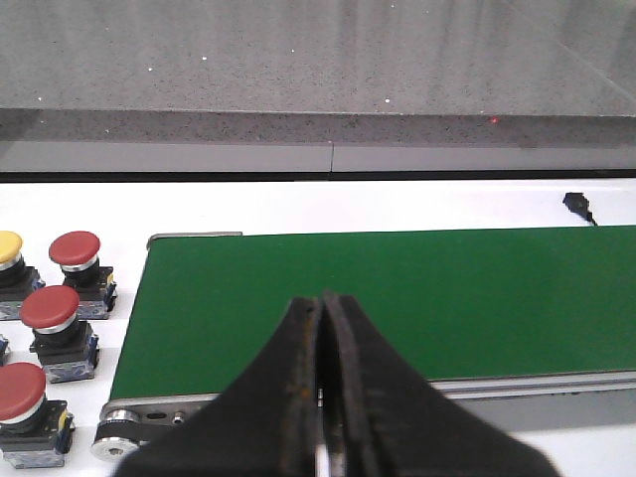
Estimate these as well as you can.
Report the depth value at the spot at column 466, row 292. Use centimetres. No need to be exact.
38 cm
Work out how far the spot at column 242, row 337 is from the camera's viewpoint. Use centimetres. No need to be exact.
34 cm
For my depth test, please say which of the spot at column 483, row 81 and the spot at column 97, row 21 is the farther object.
The spot at column 97, row 21
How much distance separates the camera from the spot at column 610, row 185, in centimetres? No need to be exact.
63 cm
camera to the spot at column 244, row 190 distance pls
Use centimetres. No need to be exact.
59 cm
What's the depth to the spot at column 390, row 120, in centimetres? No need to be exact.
56 cm
